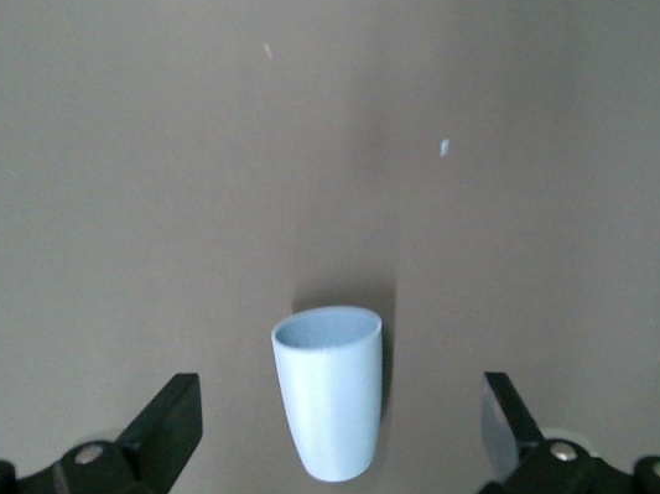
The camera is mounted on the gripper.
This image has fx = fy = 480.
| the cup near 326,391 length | 12.5 centimetres |
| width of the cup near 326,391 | 7.2 centimetres |
